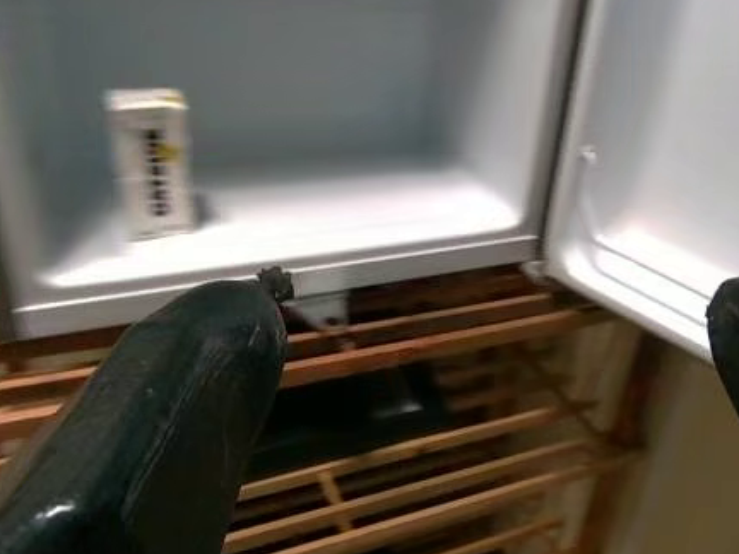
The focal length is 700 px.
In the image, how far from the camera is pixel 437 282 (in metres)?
0.528

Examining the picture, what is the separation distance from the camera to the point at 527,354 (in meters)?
0.693

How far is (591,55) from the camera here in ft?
1.168

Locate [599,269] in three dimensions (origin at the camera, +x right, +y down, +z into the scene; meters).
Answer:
(0.139, -0.004, 0.408)

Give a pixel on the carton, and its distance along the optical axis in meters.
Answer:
[151,159], 0.460 meters

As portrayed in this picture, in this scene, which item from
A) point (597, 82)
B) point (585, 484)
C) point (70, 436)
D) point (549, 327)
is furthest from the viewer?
point (585, 484)

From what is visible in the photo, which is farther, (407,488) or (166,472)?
(407,488)

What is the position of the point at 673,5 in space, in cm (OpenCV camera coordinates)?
(16.7, -14.9, 35.7)

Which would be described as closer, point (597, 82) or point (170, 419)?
point (170, 419)

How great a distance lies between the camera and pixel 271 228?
1.674ft

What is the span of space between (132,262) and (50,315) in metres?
0.057

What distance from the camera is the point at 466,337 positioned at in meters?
0.473

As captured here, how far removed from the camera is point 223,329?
8.1cm

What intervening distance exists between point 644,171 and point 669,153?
19mm

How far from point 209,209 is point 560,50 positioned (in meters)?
0.280

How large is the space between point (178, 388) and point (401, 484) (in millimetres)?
603

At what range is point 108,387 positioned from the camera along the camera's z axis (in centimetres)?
6.9

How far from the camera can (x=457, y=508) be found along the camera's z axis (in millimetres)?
584
